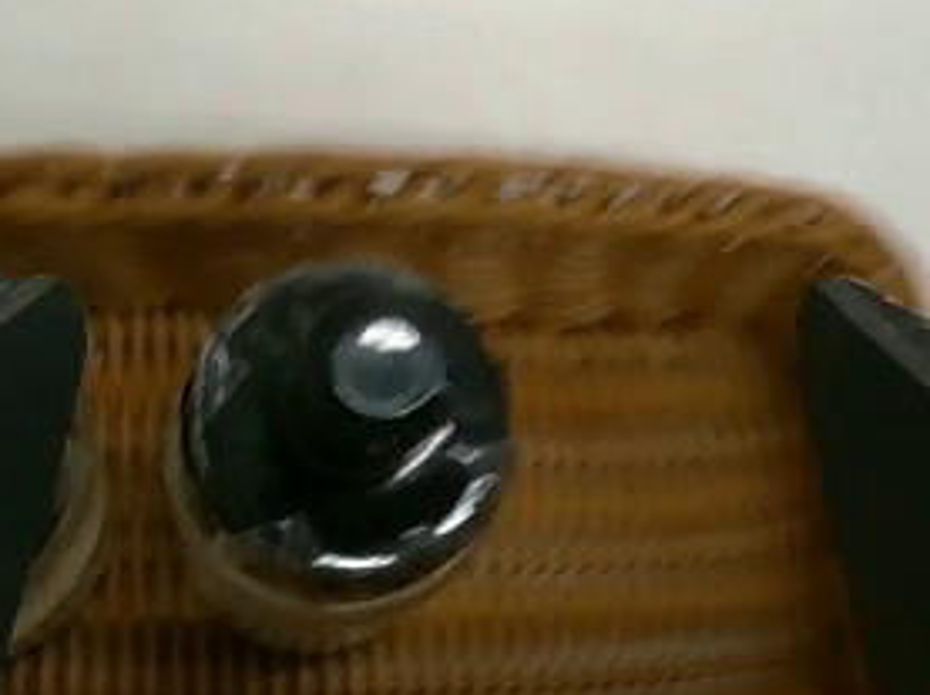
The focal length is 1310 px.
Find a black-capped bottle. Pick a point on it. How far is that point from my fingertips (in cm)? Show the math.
Where the fingertips would meet: pixel (433, 308), depth ~ 14.9 cm
Black-capped bottle: pixel (340, 461), depth ~ 21.0 cm
Forward = object depth - fingertip depth = 21.0 - 14.9 = 6.1 cm
Right of the fingertips ~ -1.7 cm
Down from the fingertips ~ 3.1 cm
Distance = sqrt(forward**2 + right**2 + down**2) = sqrt(6.1**2 + (-1.7)**2 + 3.1**2) = 7.1 cm
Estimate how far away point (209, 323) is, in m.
0.337
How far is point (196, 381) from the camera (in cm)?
22.6
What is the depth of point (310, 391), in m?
0.208
